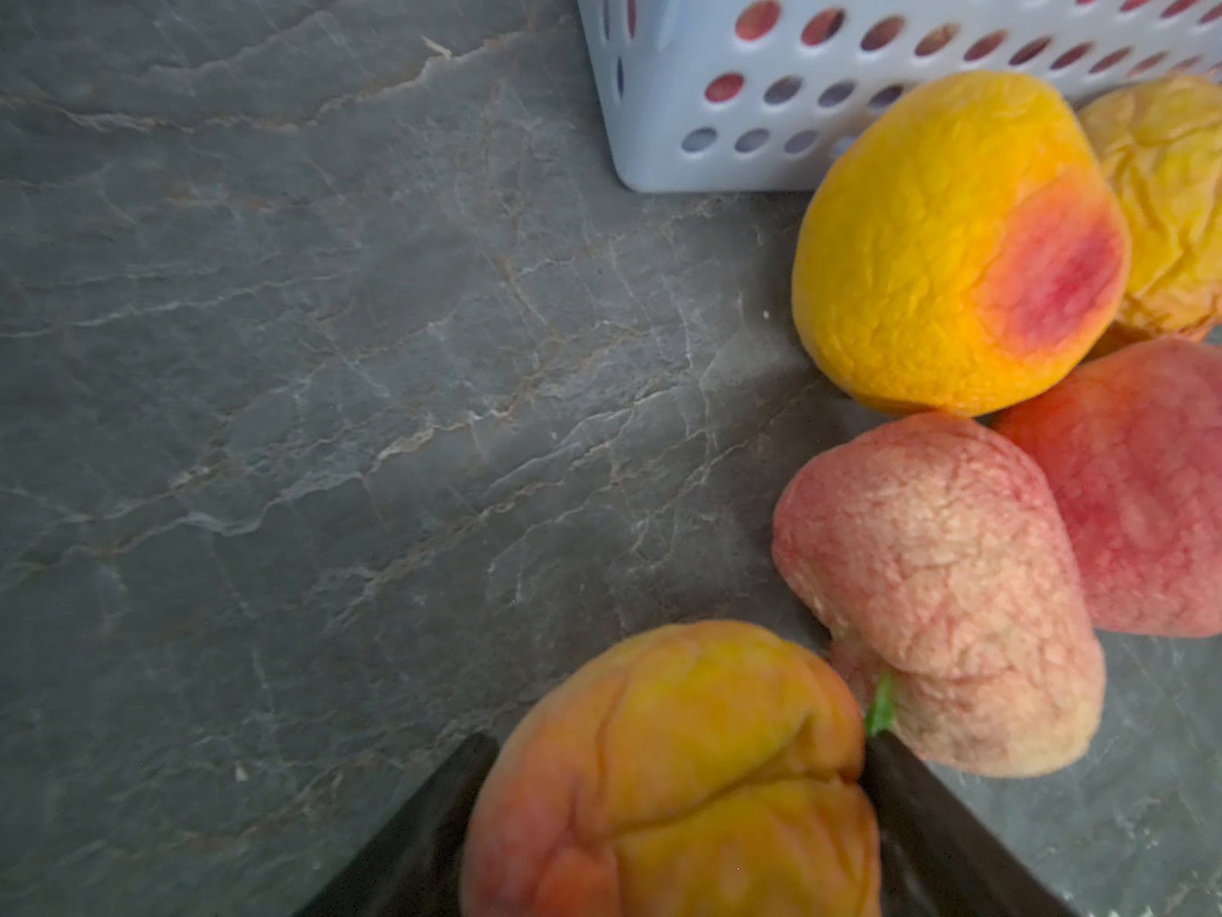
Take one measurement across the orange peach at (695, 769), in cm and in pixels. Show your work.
True size ≈ 5.5 cm
Opposite edges: (493, 769), (861, 769)
Apparent size = 861 - 493 = 368 px
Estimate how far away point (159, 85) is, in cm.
11.1
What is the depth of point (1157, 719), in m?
0.17
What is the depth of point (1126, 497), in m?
0.11
